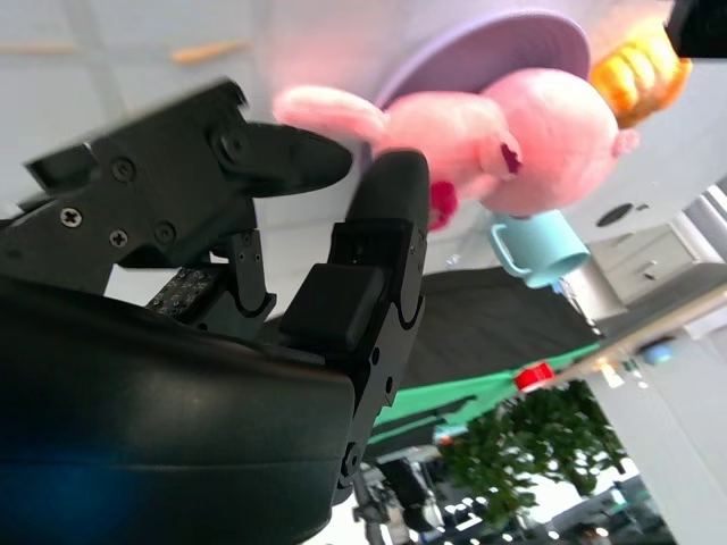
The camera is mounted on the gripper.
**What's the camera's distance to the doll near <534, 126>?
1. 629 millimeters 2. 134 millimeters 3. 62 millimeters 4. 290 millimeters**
4

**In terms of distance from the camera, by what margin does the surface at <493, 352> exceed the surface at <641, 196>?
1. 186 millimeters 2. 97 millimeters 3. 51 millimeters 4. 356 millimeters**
4

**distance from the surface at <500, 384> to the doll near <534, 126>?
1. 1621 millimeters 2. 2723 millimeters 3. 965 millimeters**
3

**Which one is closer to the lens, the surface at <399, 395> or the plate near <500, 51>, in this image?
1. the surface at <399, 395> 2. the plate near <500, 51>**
2

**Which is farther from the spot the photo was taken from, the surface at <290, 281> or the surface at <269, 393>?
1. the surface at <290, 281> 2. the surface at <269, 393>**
1

